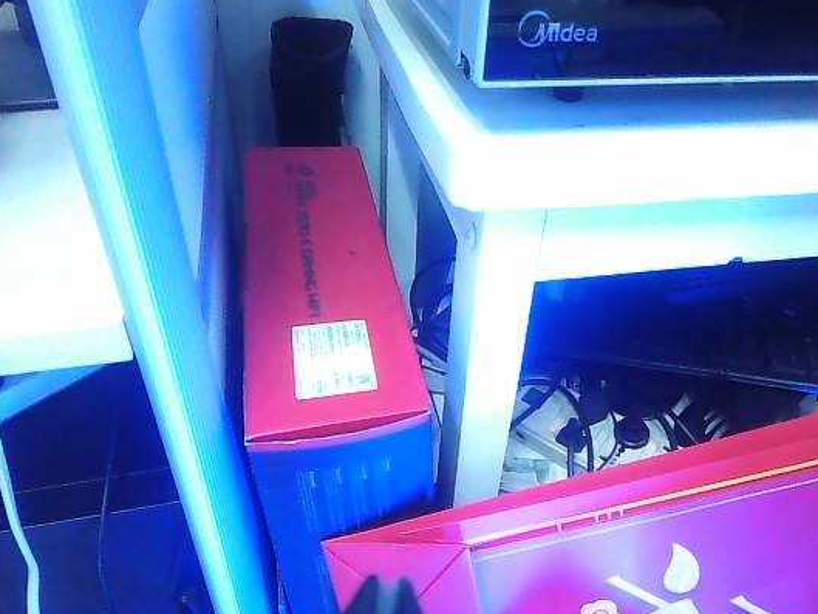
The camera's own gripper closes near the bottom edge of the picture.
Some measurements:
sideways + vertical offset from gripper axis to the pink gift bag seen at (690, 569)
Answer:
16.0 centimeters right, 29.3 centimeters down.
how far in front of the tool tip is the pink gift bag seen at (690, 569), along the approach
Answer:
25.7 centimeters.
